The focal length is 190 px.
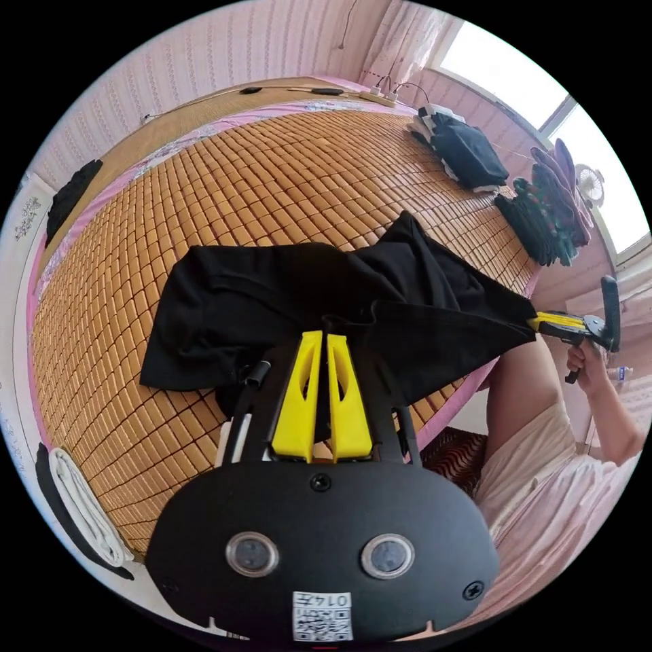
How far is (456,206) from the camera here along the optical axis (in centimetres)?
30.3

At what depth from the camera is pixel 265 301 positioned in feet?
0.706

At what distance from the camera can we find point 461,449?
11.91 inches

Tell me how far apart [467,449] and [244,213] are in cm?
59.2

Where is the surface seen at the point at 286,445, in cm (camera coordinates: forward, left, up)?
(6.0, 1.5, -4.0)

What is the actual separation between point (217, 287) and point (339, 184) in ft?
0.840

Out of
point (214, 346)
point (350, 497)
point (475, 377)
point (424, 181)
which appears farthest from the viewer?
point (424, 181)

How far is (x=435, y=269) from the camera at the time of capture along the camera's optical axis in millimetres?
240

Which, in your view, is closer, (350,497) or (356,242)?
(350,497)

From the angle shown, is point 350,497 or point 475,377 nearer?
point 350,497

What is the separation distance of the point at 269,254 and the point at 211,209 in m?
0.143

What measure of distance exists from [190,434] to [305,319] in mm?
195

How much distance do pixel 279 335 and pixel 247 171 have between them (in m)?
0.305

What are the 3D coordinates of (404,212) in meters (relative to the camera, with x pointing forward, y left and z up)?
(0.258, -0.123, 0.194)

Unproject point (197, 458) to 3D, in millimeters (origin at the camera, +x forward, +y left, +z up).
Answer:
(162, 152, -146)

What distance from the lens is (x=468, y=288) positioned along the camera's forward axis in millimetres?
255

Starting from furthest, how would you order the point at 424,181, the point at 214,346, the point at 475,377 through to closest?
the point at 424,181 > the point at 475,377 > the point at 214,346

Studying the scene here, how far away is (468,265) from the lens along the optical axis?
0.837ft

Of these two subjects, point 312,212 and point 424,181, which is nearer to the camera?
point 312,212

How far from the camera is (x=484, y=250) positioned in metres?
0.289

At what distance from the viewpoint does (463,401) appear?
24.0 centimetres

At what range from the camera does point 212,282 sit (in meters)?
0.202

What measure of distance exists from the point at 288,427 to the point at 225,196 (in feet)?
1.122
